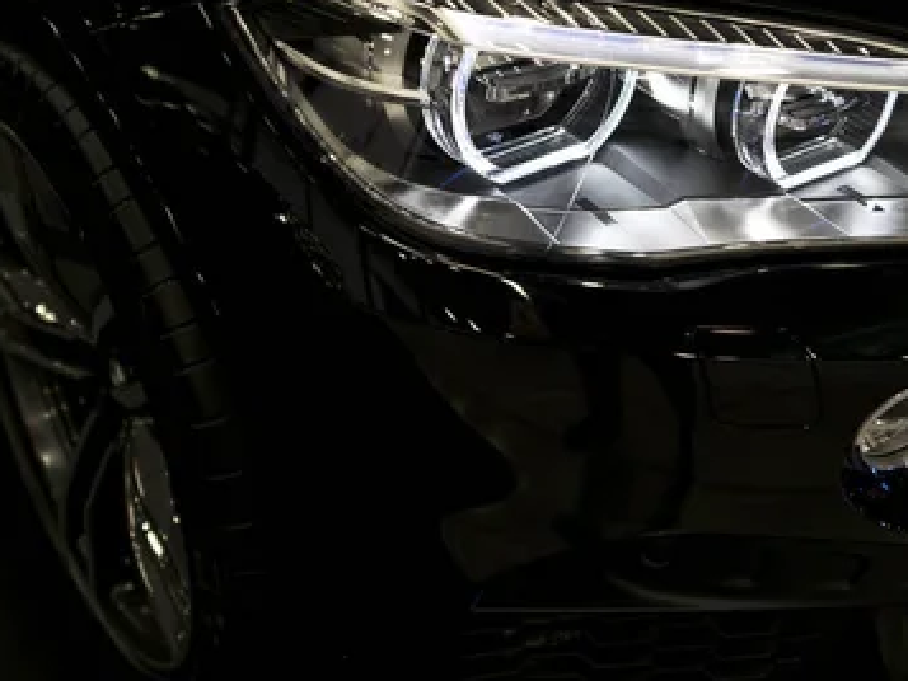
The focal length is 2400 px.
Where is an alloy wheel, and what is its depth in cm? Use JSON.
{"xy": [72, 400], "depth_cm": 241.6}
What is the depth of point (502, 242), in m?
1.73
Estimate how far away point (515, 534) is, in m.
1.76
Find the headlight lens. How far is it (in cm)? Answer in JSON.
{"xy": [677, 123], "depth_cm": 181.4}
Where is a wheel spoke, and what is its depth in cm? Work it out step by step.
Pixel: (156, 532)
Edge pixels: (136, 423), (174, 644)
Size in the image = √((174 − 136)² + (644 − 423)²) = 224 px
Real size ≈ 20.4 cm
Distance = focal length × real size / size in the image = 2400 × 20.4 / 224 = 218.6 cm
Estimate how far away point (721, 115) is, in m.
1.79
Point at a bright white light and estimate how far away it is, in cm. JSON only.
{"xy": [723, 57], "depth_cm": 175.2}
